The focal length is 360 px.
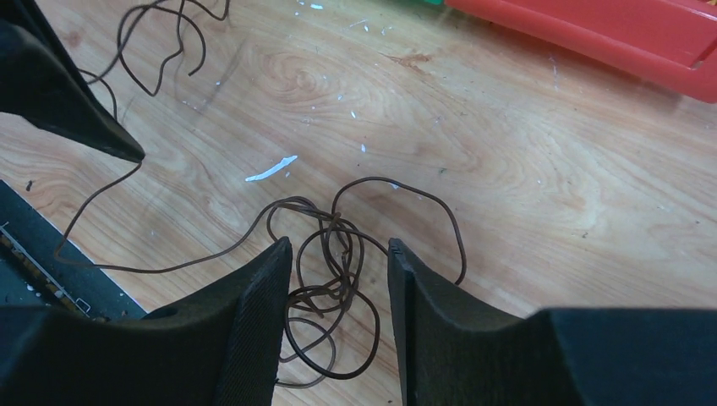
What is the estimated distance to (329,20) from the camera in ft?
0.726

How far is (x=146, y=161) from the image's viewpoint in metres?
0.235

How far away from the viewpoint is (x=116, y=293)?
23.5cm

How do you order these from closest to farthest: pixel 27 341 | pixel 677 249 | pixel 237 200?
pixel 27 341 < pixel 677 249 < pixel 237 200

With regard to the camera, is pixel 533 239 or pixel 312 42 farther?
pixel 312 42

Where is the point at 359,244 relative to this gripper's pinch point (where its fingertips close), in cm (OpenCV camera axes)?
(0.8, 0.3, 4.0)

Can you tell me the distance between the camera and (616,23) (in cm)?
14.2

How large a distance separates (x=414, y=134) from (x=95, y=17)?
0.267 m

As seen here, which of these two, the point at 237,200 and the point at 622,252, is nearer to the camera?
the point at 622,252

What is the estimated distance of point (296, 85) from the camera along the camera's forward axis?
8.58 inches

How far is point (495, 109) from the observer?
18.5 cm

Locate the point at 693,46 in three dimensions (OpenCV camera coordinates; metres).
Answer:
(0.125, -0.057, 0.133)

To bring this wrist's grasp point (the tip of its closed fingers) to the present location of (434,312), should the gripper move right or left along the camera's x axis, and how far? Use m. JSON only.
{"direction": "right", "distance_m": 0.022}

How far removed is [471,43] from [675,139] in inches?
4.14

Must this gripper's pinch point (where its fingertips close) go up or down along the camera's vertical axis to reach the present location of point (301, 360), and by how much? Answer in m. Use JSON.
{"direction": "down", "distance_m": 0.062}

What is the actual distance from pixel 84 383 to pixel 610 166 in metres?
0.198

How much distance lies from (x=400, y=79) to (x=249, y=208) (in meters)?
0.113

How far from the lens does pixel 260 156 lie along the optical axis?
0.214 meters

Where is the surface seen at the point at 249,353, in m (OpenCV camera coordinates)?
(-0.026, 0.038, 0.090)

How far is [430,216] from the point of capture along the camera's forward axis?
0.182 meters

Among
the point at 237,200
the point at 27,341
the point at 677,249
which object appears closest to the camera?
the point at 27,341

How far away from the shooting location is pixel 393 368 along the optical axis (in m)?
0.172

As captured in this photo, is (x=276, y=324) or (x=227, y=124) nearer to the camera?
(x=276, y=324)

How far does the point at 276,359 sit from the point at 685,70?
18.5cm

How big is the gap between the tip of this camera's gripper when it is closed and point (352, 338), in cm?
5.8

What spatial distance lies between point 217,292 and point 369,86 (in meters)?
0.151

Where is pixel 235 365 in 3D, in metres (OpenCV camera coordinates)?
(-0.026, 0.036, 0.079)
